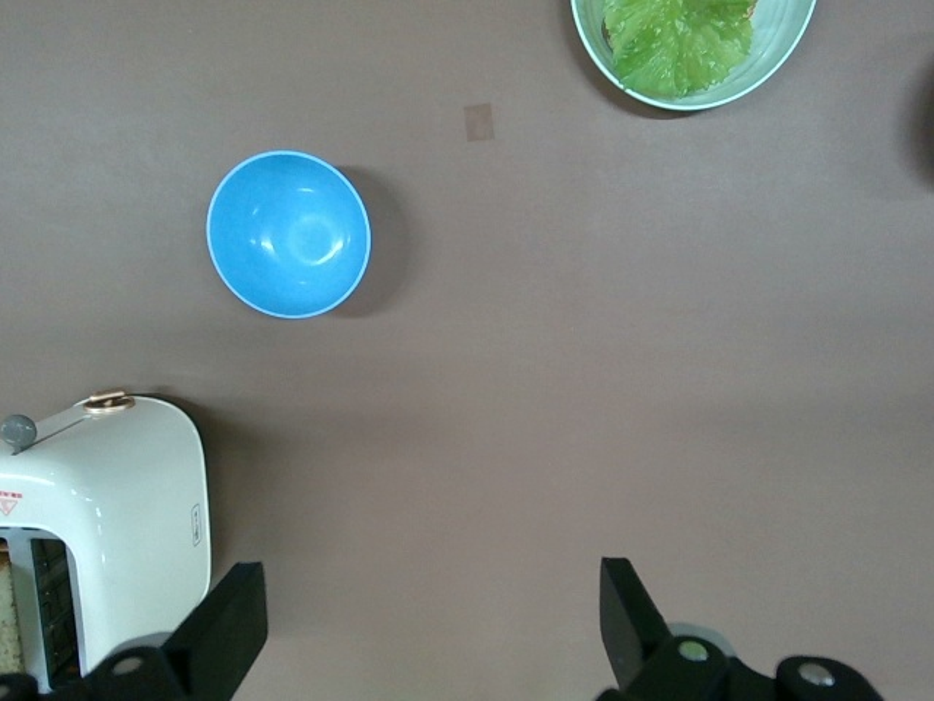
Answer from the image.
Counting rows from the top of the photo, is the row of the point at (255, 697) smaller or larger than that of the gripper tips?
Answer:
larger
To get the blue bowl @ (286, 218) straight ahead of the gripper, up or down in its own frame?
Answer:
up
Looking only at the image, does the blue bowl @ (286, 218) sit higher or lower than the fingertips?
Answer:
higher
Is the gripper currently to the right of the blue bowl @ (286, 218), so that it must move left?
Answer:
yes
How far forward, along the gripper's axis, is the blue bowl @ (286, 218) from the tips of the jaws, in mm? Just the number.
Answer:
354
